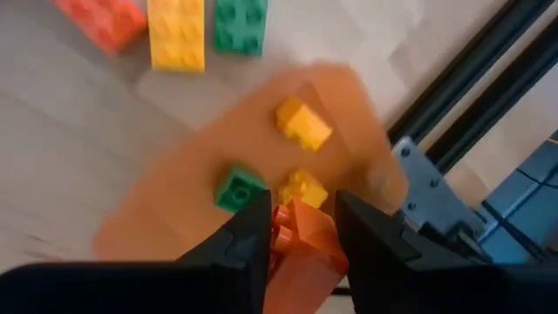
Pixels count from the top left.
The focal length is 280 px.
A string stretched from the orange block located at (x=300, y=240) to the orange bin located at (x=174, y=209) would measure 181 mm.
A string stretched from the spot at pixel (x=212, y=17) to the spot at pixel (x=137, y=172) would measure 126 mm.
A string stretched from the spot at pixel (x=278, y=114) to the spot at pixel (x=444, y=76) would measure 155 mm.
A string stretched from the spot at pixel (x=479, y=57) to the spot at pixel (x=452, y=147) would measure 82 mm.
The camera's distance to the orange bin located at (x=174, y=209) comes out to 238 mm.
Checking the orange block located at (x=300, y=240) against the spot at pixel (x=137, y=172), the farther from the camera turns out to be the spot at pixel (x=137, y=172).
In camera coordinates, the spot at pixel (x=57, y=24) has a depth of 168 mm.
